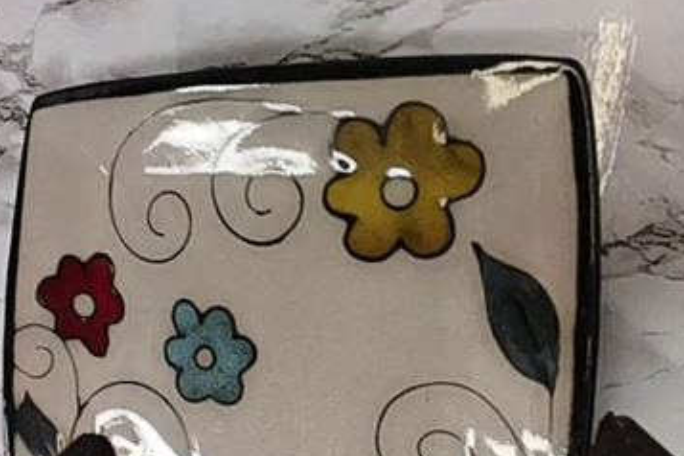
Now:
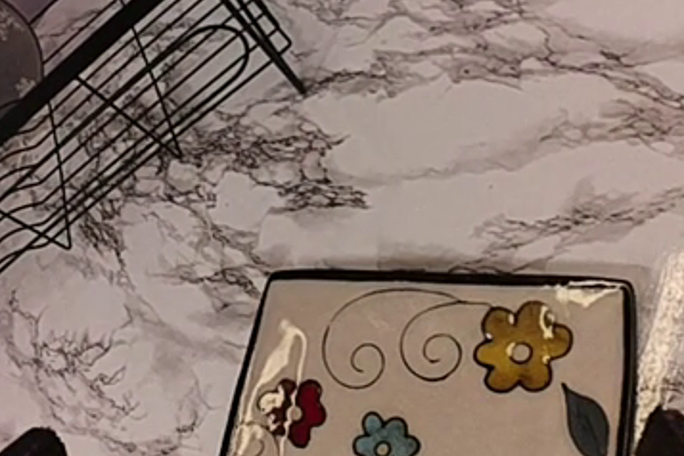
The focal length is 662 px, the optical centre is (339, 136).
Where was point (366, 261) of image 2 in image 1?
[163, 61]
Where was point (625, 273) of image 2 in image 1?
[566, 45]
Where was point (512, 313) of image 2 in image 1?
[378, 125]
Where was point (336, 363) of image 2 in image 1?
[128, 224]
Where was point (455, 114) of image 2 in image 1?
out of view
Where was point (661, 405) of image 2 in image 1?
[644, 270]
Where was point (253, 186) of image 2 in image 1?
out of view
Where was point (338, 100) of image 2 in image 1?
out of view
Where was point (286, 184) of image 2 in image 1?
out of view
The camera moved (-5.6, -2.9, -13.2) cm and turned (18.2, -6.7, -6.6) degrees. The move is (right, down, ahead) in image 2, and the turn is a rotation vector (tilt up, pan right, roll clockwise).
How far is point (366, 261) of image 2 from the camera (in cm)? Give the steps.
In image 1: (163, 61)
Lens distortion: small
Corrected for the turn = (163, 61) rotated by (-18.2, 6.7, 6.6) degrees = (240, 257)
Disparity in x = 240 − 366 = -126 px
Pixels from centre = 240 − 339 = -99 px
Depth = (focal length × move right − pixels from centre × move ahead) ÷ disparity = (662 × (-5.6) − (-99) × (-13.2)) ÷ (-126) = (-3707.2 − 1306.8) ÷ (-126) = -5014 ÷ (-126) = 39.8 cm
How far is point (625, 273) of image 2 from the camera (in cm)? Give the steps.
In image 1: (566, 45)
Lens distortion: too large to triangulate
Depth by eye ≈ 31.4 cm
